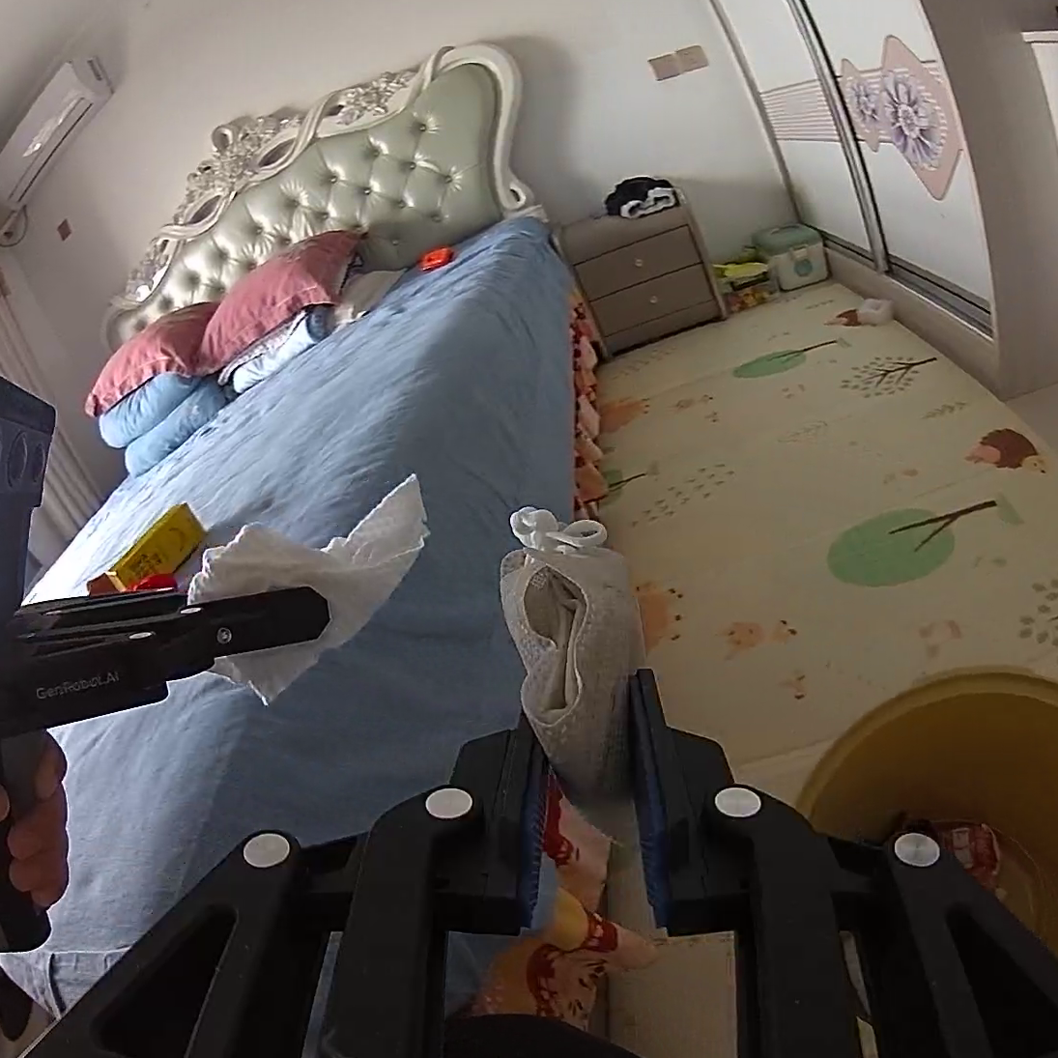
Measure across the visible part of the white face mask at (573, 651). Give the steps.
Real size ≈ 2.5 cm
Edges: (523, 662), (644, 638)
Size in pixels = √((644 − 523)² + (662 − 638)²) = 123 px
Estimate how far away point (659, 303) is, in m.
1.761
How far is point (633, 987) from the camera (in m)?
0.518
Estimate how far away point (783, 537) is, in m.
0.955
